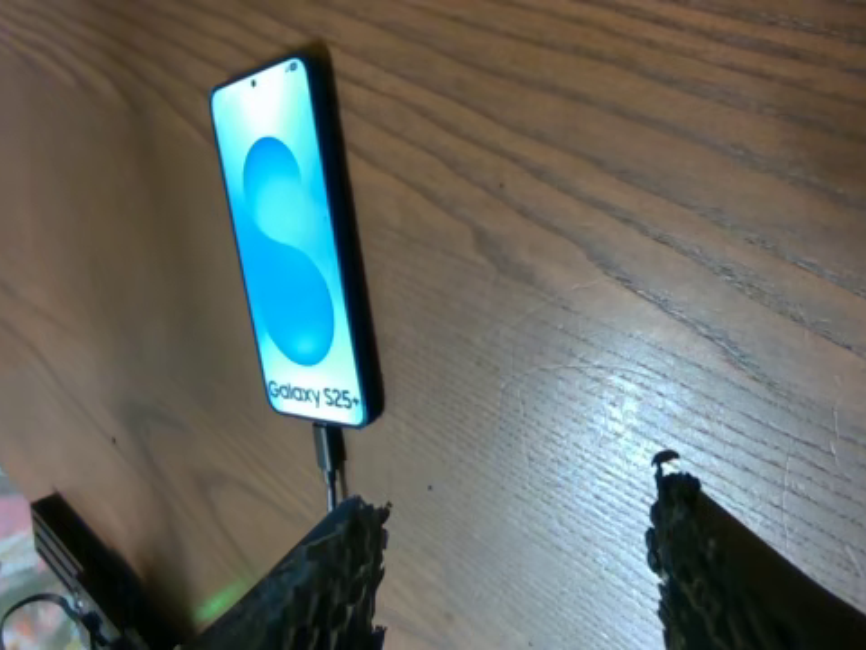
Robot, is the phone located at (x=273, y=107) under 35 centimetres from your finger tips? yep
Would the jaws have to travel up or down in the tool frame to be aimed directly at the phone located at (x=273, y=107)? up
